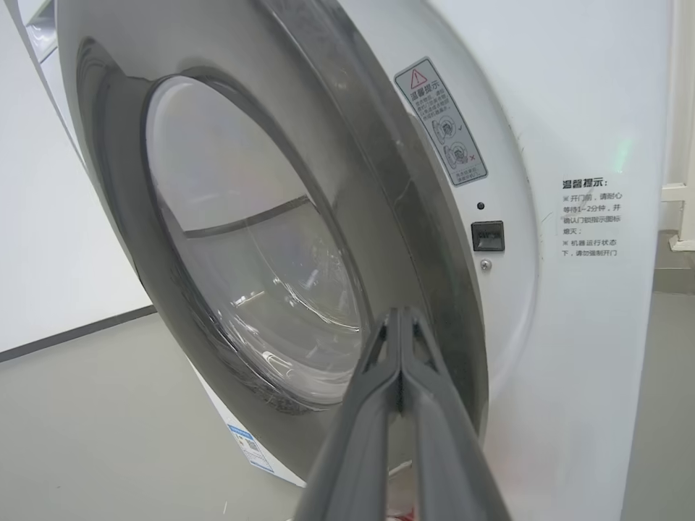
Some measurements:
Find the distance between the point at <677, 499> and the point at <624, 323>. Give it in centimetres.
46.9

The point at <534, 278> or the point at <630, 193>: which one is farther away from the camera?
point at <534, 278>

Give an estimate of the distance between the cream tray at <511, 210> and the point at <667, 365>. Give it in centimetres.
Not visible.

